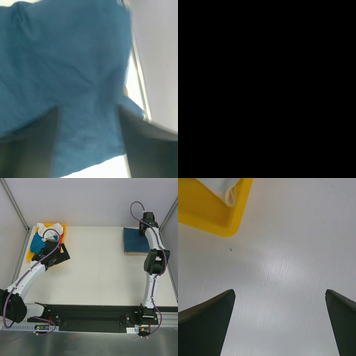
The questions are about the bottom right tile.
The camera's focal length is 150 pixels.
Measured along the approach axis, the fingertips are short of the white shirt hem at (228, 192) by 0.149 meters.
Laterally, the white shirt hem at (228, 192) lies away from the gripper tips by 0.071 meters left.
